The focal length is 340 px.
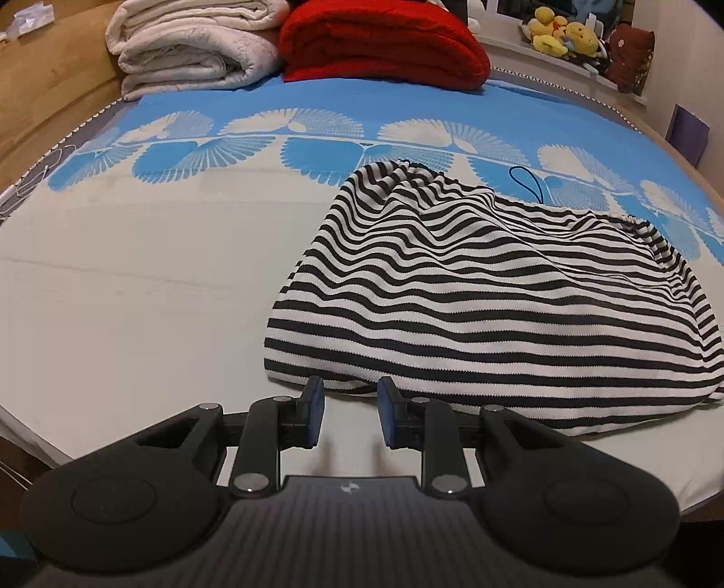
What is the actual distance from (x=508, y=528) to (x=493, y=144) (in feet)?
2.186

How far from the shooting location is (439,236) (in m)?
0.295

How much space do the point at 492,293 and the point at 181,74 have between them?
3.417ft

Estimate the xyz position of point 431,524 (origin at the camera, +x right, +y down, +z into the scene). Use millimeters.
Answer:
(14, 39, 49)

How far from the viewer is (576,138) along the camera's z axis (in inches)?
25.54

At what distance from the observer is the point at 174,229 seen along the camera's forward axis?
373mm

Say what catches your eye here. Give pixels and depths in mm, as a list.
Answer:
- black-and-white striped garment [489,294]: 238 mm
- red blanket [385,43]: 691 mm

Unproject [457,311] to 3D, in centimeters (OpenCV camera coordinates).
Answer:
(7.6, 0.6, 23.7)

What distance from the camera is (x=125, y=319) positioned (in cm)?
28.7

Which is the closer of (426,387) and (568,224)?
(426,387)

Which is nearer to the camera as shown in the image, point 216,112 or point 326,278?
point 326,278

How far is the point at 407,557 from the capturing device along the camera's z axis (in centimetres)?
4.2

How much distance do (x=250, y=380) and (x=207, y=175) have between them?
35.0 centimetres

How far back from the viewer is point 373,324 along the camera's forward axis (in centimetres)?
23.4

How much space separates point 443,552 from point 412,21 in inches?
37.72

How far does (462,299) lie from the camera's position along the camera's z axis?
0.240 metres

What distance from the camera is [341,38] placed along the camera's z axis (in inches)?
26.89

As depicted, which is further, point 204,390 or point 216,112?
point 216,112
